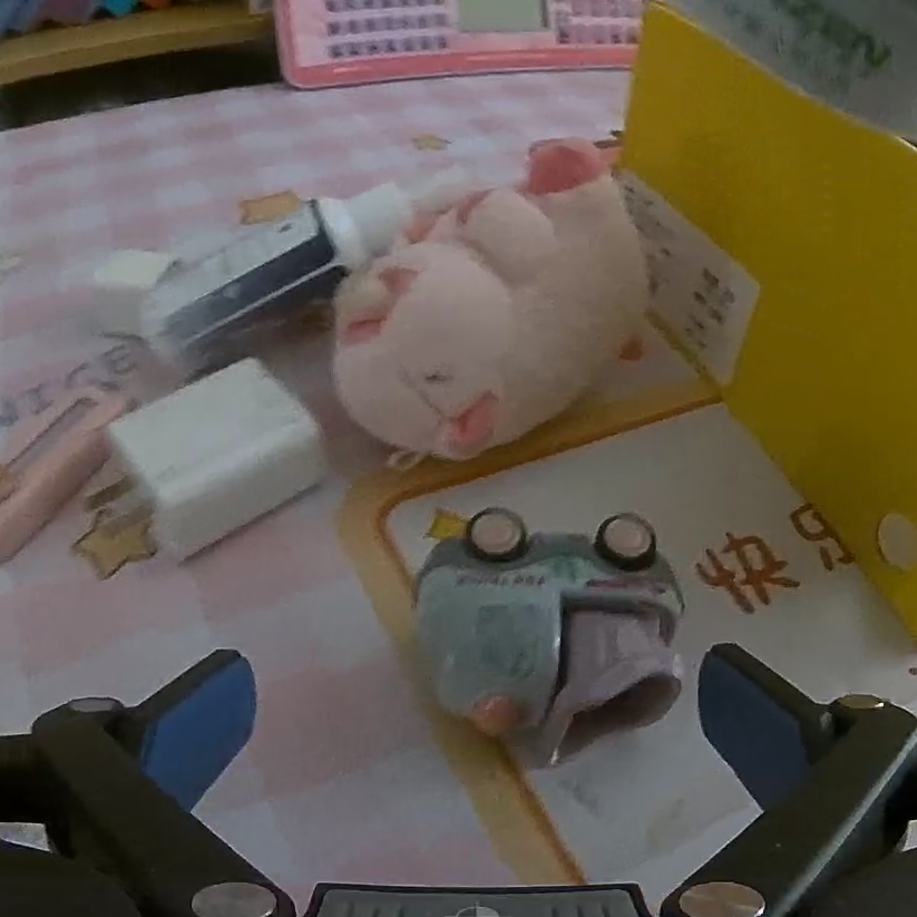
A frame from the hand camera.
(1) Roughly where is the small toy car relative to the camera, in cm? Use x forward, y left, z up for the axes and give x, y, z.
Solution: (17.4, -1.5, -3.4)
